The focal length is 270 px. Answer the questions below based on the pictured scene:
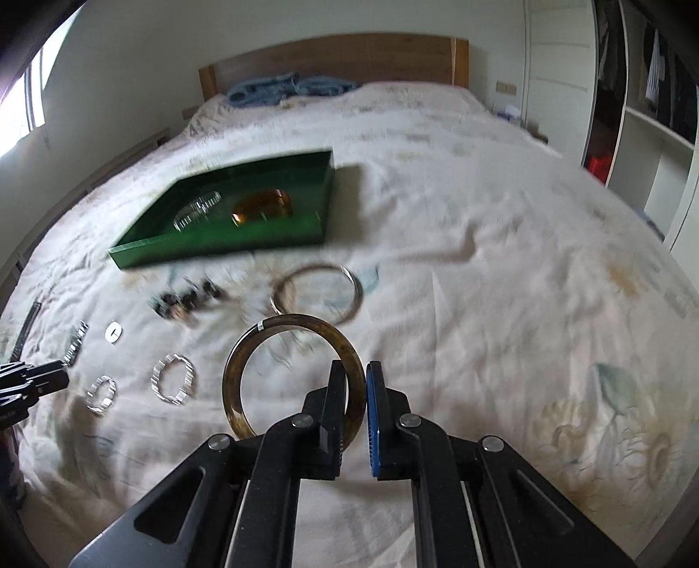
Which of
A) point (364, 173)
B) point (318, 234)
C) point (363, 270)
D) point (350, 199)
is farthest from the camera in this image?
point (364, 173)

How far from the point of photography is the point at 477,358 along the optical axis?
0.162 meters

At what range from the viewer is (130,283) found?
23.7cm

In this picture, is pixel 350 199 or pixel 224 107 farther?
pixel 224 107

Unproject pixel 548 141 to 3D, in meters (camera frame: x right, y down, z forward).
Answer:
(1.294, -1.043, 1.226)

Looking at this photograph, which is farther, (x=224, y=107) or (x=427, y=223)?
(x=224, y=107)

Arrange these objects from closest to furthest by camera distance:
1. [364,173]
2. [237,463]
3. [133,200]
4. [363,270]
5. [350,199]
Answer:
1. [237,463]
2. [363,270]
3. [350,199]
4. [364,173]
5. [133,200]

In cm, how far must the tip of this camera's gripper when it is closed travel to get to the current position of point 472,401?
7.5

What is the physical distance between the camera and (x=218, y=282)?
0.228 m

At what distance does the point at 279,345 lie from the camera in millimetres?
182

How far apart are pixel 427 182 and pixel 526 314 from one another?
0.753ft

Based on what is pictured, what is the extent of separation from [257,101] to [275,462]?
1667 millimetres

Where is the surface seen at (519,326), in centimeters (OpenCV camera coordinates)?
(12.2, 2.1, 17.3)

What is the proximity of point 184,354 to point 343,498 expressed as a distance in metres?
0.154

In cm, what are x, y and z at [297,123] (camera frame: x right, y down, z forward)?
(-19.8, -59.0, 76.4)

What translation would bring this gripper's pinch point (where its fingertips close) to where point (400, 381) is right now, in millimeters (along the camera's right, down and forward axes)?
(27, 14, 29)

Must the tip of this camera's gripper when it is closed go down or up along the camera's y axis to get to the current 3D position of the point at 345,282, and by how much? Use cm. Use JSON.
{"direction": "up", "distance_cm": 4.8}

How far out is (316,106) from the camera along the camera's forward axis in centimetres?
108.3

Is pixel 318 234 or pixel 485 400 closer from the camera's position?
pixel 485 400

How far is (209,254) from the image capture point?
10.14 inches

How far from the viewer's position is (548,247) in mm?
234

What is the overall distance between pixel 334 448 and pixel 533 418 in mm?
137

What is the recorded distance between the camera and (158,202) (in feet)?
1.119

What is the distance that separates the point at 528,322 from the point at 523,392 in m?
0.059

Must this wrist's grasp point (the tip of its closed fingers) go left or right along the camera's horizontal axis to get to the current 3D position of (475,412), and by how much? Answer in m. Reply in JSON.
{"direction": "right", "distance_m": 0.070}

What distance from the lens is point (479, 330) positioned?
6.92 inches
